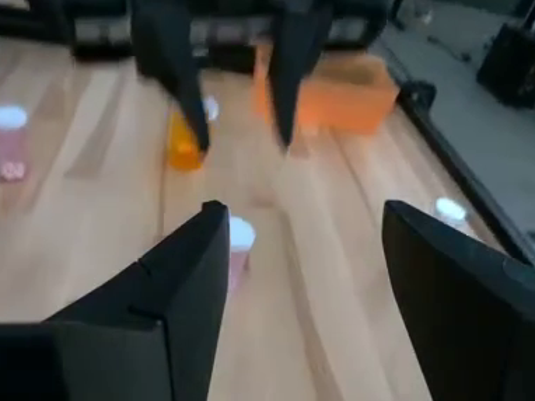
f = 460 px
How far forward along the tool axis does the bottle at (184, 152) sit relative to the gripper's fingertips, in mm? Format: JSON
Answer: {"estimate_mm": 316}
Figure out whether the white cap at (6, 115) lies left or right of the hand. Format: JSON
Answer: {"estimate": "left"}
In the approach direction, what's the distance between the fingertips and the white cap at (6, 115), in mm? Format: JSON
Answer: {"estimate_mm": 255}
